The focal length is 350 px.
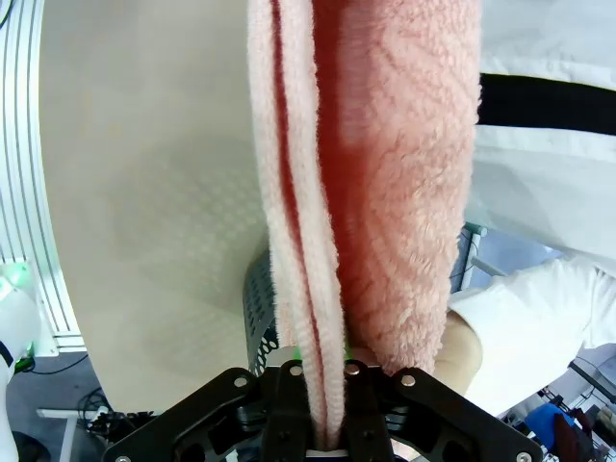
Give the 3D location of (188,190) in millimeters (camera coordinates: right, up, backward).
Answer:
(-180, 71, -496)

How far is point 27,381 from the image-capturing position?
1.370 meters

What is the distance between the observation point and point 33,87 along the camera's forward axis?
45.5 cm

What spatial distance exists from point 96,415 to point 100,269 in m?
1.600

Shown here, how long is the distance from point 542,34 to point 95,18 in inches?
23.69

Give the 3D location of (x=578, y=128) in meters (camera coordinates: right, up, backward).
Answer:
(0.311, 0.125, -0.300)

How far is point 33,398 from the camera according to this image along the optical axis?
1.406 meters

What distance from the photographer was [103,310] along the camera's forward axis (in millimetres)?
514

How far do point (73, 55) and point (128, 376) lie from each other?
56.7 cm

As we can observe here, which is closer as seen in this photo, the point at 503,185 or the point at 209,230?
the point at 503,185

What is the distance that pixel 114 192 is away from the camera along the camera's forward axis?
46.0 centimetres

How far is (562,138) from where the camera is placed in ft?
1.058

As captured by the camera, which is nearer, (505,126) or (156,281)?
(505,126)

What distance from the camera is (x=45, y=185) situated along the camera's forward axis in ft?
1.366

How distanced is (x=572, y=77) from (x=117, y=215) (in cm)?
64.2

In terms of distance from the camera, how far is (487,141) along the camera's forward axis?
0.416 meters

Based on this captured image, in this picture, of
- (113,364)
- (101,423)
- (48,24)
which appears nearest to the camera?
(48,24)

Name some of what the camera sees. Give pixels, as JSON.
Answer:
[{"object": "towel", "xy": [356, 192]}]
